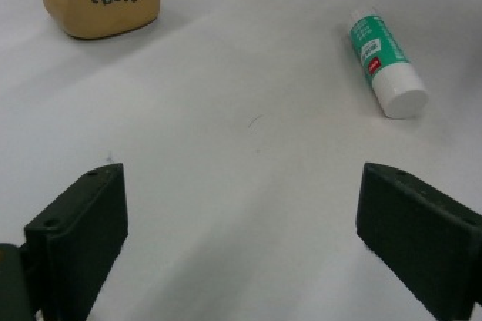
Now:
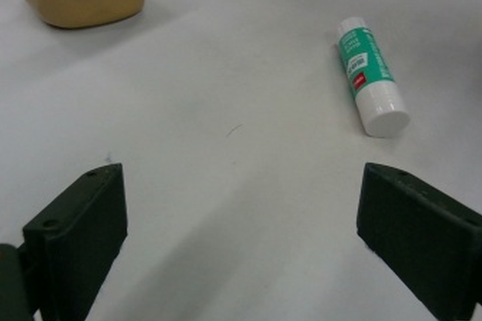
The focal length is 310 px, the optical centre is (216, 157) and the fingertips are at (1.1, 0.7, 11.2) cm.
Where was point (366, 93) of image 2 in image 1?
[382, 76]
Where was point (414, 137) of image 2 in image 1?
[434, 116]
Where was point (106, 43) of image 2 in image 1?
[125, 50]
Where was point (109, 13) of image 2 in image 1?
[127, 22]
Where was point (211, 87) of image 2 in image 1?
[229, 83]
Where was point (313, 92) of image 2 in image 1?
[328, 79]
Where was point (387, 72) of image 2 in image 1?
[401, 54]
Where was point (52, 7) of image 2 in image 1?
[75, 20]
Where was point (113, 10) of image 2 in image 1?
[131, 19]
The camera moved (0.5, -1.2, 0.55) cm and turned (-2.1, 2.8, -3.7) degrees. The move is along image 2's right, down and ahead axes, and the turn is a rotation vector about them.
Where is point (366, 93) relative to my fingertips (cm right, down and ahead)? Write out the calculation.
In image 1: (382, 76)
Lens distortion: small
Corrected for the turn = (382, 76) rotated by (2.1, -2.8, 3.7) degrees = (370, 76)
Disparity in y = 76 - 93 = -17 px
Pixels from centre = 76 - 157 = -81 px
Depth = (focal length * move down - pixels from centre * move ahead) / disparity = (310 * (-1.2) - (-81) * 0.55) / (-17) = (-372 - (-44.55)) / (-17) = -327.45 / (-17) = 19.3 cm
Right of the camera = (x - centre x) * depth / focal length = (366 - 216) * 19.3 / 310 = 9.3 cm
Down from the camera = (y - centre y) * depth / focal length = (93 - 157) * 19.3 / 310 = -4.0 cm
Offset = (right, down, depth) - fingertips = (9.3, -4.0, 19.3) - (1.1, 0.7, 11.2) = (8.2, -4.7, 8.1) cm
Would the fingertips close on that exact spot? no
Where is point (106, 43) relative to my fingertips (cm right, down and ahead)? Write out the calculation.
In image 1: (125, 50)
Lens distortion: small
Corrected for the turn = (125, 50) rotated by (2.1, -2.8, 3.7) degrees = (115, 29)
Disparity in y = 29 - 43 = -14 px
Pixels from centre = 29 - 157 = -128 px
Depth = (focal length * move down - pixels from centre * move ahead) / disparity = (310 * (-1.2) - (-128) * 0.55) / (-14) = (-372 - (-70.4)) / (-14) = -301.6 / (-14) = 21.5 cm
Right of the camera = (x - centre x) * depth / focal length = (106 - 216) * 21.5 / 310 = -7.6 cm
Down from the camera = (y - centre y) * depth / focal length = (43 - 157) * 21.5 / 310 = -7.9 cm
Offset = (right, down, depth) - fingertips = (-7.6, -7.9, 21.5) - (1.1, 0.7, 11.2) = (-8.7, -8.6, 10.3) cm
Would the fingertips close on that exact spot? no
